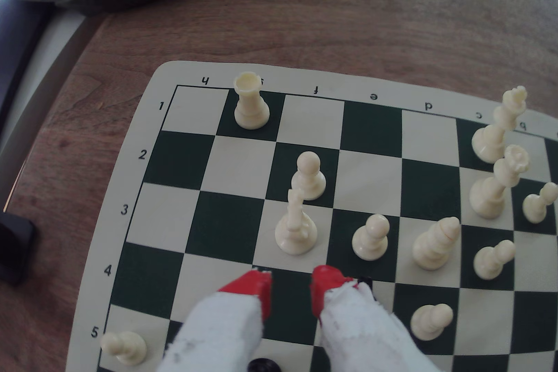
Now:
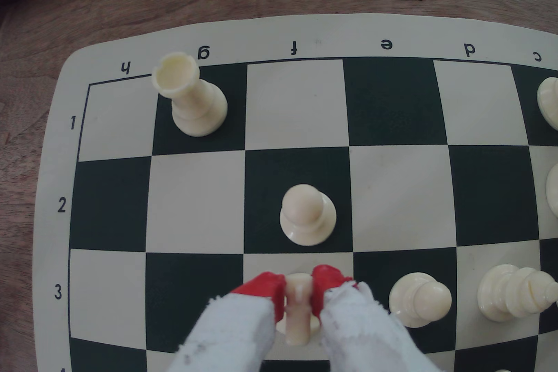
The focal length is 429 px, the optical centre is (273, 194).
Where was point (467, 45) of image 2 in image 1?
[427, 103]
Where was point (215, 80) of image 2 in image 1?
[264, 99]
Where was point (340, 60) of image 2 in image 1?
[343, 101]
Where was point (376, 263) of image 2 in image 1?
[346, 219]
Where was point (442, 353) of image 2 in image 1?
[382, 283]
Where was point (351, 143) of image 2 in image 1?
[341, 148]
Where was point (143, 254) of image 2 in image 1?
[197, 193]
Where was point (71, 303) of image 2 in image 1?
[133, 218]
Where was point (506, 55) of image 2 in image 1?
[454, 112]
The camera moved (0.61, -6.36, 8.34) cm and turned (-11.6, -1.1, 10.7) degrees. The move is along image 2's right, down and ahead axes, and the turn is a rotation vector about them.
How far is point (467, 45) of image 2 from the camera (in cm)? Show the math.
In image 1: (427, 103)
Lens distortion: too large to triangulate
Depth ≈ 15.0 cm
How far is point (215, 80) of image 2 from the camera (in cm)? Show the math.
In image 1: (264, 99)
Lens distortion: small
Corrected for the turn = (264, 99) rotated by (11.6, 1.1, -10.7) degrees = (245, 6)
Parallax in y = 6 − 80 = -74 px
Pixels from centre = 6 − 194 = -188 px
Depth = (focal length × move down − pixels from centre × move ahead) ÷ parallax = (429 × (-6.36) − (-188) × 8.34) ÷ (-74) = (-2728.44 − (-1567.92)) ÷ (-74) = -1160.52 ÷ (-74) = 15.7 cm
